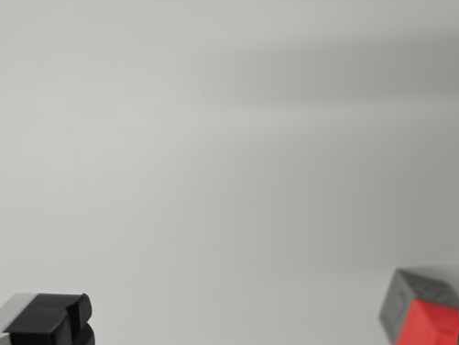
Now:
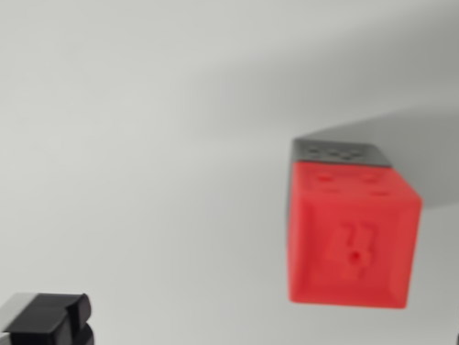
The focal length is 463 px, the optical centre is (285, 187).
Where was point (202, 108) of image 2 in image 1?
[342, 240]
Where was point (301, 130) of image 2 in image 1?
[403, 265]
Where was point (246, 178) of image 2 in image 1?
[359, 289]
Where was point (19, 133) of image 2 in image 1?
[217, 233]
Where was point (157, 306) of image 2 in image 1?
out of view
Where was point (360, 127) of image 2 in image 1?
[441, 270]
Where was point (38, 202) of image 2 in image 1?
[214, 280]
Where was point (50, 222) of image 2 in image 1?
[218, 294]
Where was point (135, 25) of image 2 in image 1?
[315, 182]
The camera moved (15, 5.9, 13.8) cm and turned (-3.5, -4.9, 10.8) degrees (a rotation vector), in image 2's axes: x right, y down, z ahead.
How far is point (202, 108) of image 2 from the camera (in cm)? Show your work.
In image 1: (342, 240)
Lens distortion: small
Without the rotation = (342, 240) rotated by (3.5, 4.9, -10.8) degrees = (389, 197)
Disparity in x = 389 - 202 = 187 px
Pixels from centre = 389 - 285 = 104 px
Depth = (focal length · move right - pixels from centre · move ahead) / disparity = (463 · 15 - 104 · 13.8) / 187 = (6945 - 1435.2) / 187 = 5509.8 / 187 = 29.5 cm
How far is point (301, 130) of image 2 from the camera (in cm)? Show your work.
In image 1: (403, 265)
Lens distortion: small
Without the rotation = (403, 265) rotated by (3.5, 4.9, -10.8) degrees = (455, 210)
Disparity in x = 455 - 301 = 154 px
Pixels from centre = 455 - 285 = 170 px
Depth = (focal length · move right - pixels from centre · move ahead) / disparity = (463 · 15 - 170 · 13.8) / 154 = (6945 - 2346) / 154 = 4599 / 154 = 29.9 cm
